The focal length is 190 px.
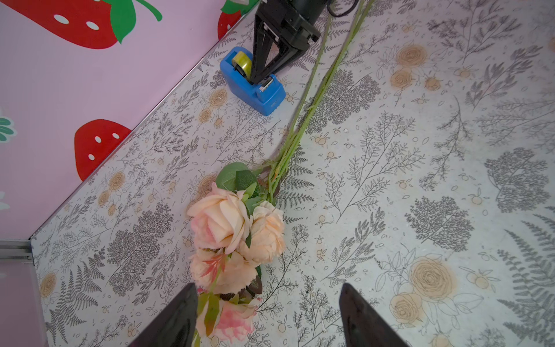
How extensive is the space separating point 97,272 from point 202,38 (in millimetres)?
470

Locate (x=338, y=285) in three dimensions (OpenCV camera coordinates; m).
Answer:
(0.081, 0.117, 0.230)

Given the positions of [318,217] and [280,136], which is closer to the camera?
[318,217]

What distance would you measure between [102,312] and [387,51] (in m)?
0.594

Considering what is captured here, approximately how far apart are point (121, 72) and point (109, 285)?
1.149 ft

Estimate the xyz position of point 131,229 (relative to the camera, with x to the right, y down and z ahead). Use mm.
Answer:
(-248, 82, 345)

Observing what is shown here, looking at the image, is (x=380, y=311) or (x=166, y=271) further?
(x=166, y=271)

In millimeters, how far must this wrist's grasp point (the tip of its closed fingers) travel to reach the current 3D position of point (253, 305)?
185

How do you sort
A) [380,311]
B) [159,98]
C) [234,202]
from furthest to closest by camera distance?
[159,98], [380,311], [234,202]

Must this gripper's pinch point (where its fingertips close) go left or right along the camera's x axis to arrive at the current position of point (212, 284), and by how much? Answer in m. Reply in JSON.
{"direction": "left", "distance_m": 0.057}

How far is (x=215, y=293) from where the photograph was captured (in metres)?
0.191

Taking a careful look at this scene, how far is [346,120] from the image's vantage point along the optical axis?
286 mm

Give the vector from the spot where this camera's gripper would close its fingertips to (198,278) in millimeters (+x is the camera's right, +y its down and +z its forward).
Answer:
(-74, 43, 102)

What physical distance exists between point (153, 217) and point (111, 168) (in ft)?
0.561

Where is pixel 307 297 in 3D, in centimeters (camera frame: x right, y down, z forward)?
(4.4, 13.4, 23.6)

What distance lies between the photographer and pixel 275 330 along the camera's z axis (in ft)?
0.775

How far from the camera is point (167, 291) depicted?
0.291 m

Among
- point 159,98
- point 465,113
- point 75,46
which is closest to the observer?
point 465,113

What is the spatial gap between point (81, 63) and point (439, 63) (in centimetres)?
54.1

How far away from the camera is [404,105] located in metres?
0.267

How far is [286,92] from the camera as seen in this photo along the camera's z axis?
331mm

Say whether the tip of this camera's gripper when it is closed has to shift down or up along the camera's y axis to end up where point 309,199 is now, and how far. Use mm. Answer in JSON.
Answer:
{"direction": "up", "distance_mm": 25}

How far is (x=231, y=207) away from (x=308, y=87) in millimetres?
237

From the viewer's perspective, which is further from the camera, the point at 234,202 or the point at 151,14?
the point at 151,14

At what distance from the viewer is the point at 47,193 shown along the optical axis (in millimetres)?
377

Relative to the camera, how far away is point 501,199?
0.208 metres

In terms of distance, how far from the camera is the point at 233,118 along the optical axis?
1.145ft
